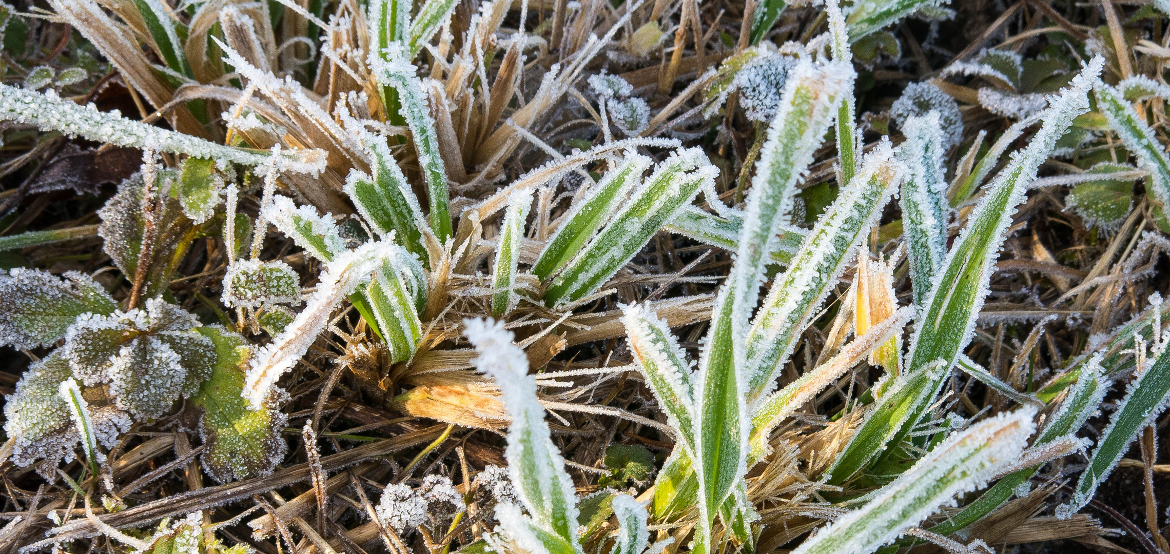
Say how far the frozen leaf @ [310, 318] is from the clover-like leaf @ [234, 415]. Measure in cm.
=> 3.7cm
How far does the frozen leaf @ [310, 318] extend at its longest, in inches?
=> 1.3in
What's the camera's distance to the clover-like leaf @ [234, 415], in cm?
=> 16.7cm
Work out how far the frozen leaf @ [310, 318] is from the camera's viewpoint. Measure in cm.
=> 14.4cm
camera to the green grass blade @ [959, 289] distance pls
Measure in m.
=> 0.155m
